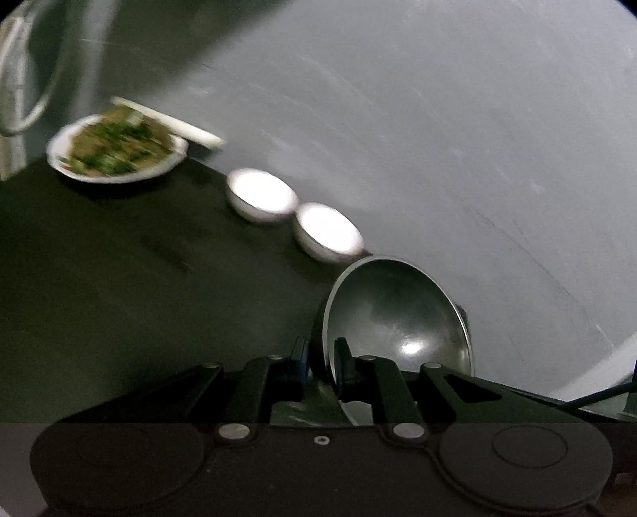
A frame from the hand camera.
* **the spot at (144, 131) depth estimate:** 286 millimeters
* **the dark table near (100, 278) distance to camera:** 214 millimeters
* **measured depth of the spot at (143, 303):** 224 millimeters
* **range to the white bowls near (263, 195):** 358 millimeters
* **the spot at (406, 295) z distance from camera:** 201 millimeters
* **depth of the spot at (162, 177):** 333 millimeters
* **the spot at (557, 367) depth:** 495 millimeters
